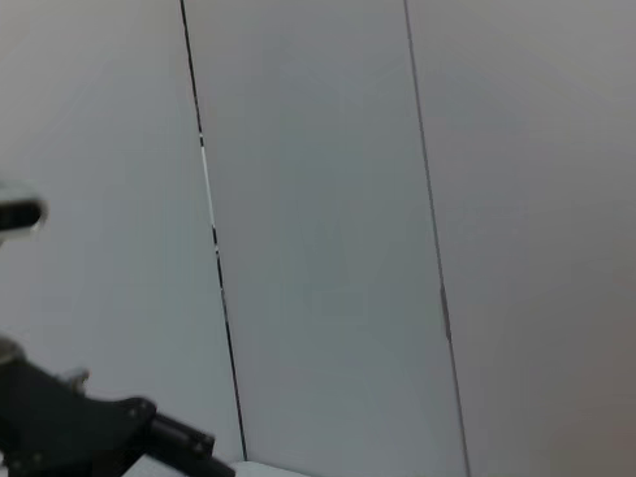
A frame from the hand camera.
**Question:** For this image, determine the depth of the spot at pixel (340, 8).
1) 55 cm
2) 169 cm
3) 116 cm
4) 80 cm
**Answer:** 4

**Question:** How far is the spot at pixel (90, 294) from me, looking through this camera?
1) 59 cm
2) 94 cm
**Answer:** 2

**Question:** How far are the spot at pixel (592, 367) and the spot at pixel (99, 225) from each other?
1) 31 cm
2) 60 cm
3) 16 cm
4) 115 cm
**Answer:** 2

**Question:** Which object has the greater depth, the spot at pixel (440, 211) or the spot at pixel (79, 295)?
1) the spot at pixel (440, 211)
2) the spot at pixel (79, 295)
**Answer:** 2

